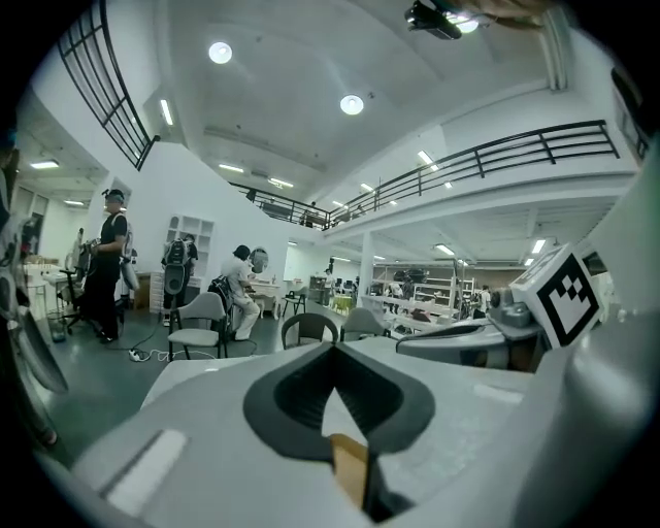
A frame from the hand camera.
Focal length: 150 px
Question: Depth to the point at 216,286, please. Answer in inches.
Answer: I'd estimate 64.4 inches.

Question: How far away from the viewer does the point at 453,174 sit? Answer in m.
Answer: Depth: 2.339 meters.

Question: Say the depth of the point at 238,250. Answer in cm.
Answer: About 199.9 centimeters.

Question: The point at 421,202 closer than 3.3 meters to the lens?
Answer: Yes.

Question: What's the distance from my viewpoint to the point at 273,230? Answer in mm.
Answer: Its depth is about 3428 millimeters.

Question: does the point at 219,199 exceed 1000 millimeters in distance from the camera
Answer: Yes.

